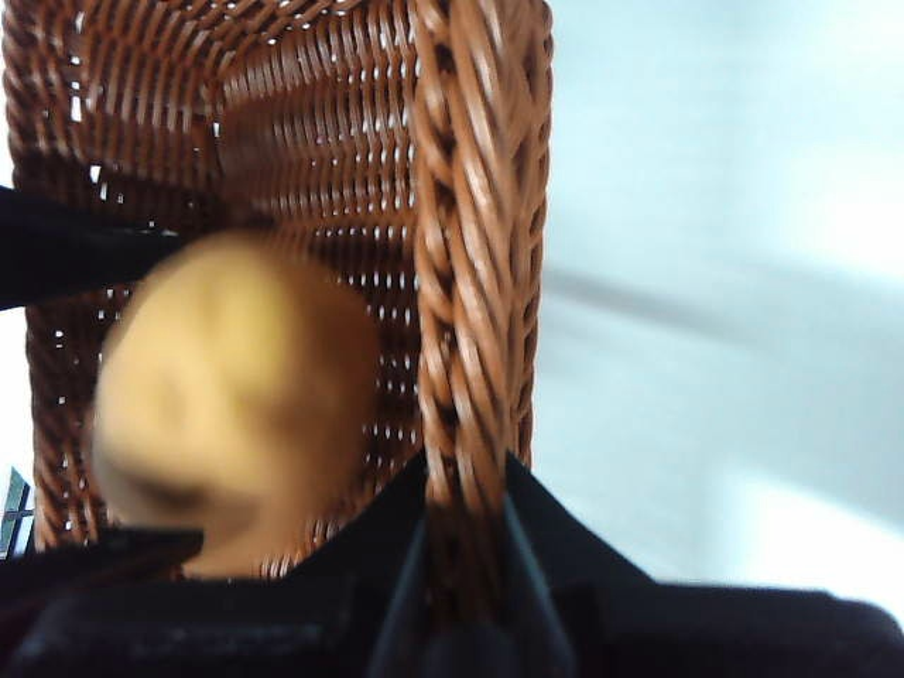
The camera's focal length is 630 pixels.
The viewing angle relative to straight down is 37°.
